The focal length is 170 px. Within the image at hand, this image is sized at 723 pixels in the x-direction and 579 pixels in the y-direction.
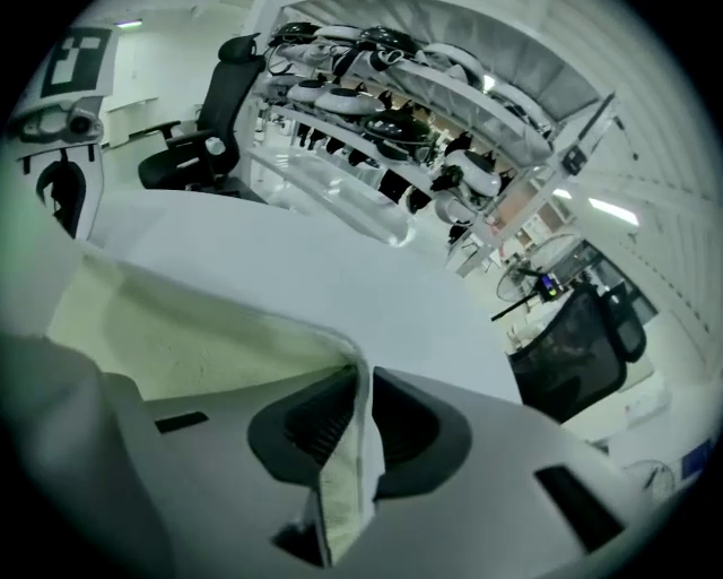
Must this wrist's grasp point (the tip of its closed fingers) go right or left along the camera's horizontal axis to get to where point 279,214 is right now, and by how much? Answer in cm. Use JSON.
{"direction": "left", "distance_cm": 8.5}

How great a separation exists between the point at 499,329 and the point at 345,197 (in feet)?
8.765

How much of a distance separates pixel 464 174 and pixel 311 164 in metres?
1.193

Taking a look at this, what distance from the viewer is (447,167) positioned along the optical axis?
1.900 ft

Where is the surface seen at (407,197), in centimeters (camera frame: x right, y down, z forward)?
(33.7, -69.1, 119.9)

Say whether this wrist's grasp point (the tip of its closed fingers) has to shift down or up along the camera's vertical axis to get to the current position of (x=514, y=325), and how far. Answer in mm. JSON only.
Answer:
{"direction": "down", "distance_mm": 602}

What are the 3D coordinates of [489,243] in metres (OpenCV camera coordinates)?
(0.535, -0.186, 0.615)

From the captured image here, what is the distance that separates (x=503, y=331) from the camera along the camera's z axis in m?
2.109

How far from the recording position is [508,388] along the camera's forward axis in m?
0.162

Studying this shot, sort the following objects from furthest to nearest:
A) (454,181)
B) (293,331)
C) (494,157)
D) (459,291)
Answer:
1. (494,157)
2. (454,181)
3. (459,291)
4. (293,331)

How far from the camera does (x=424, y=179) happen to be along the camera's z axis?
0.639 metres

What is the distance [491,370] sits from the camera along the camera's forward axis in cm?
16.9

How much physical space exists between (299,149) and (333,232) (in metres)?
1.865

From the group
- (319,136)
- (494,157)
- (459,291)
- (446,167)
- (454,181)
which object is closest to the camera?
(459,291)

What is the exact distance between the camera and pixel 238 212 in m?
0.147

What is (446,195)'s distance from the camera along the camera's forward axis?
56.4cm

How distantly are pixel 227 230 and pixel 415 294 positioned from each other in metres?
0.192

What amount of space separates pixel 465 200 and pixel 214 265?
84.6cm

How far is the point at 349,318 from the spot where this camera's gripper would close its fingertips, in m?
0.038

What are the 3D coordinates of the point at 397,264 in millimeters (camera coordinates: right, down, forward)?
(42, -29, 207)

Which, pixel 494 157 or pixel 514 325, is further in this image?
pixel 514 325

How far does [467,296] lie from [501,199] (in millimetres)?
1130

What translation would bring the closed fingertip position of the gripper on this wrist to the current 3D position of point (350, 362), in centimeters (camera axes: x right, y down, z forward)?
(-0.2, 0.2, 1.3)

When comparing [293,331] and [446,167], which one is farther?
[446,167]

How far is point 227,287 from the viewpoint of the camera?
0.346 feet

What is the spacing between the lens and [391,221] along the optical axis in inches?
41.97

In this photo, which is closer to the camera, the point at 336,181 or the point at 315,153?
the point at 336,181
